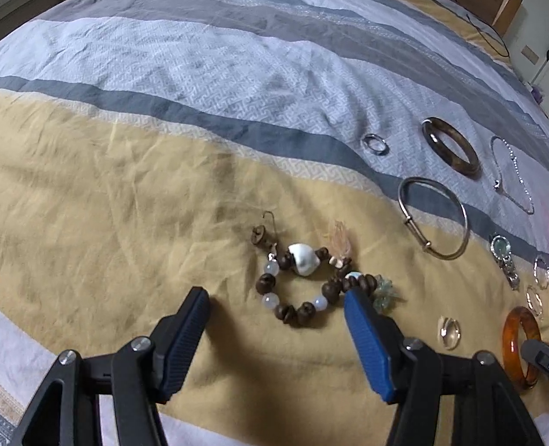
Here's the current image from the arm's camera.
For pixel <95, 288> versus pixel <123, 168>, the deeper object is pixel <123, 168>.
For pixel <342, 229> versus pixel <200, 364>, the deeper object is pixel <342, 229>.
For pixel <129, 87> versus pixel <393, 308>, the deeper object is pixel <129, 87>.
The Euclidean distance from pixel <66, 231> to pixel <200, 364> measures 10.8 cm.
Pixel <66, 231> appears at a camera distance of 12.3 cm.
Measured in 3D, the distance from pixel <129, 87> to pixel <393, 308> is 26.0 cm.
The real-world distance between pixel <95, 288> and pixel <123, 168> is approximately 7.6 cm.
